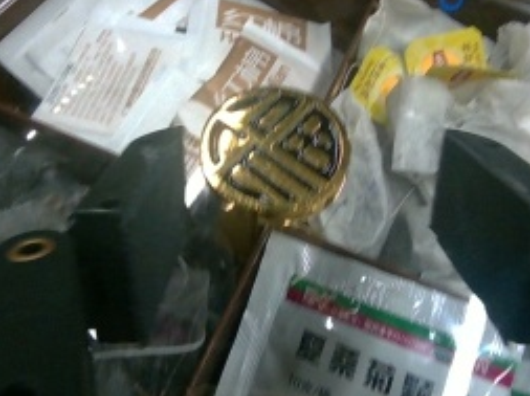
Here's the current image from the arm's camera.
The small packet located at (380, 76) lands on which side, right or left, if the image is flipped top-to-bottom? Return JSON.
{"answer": "right"}

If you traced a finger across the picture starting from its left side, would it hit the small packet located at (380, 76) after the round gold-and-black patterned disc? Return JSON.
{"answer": "yes"}

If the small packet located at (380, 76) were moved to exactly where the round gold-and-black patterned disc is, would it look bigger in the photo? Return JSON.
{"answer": "yes"}

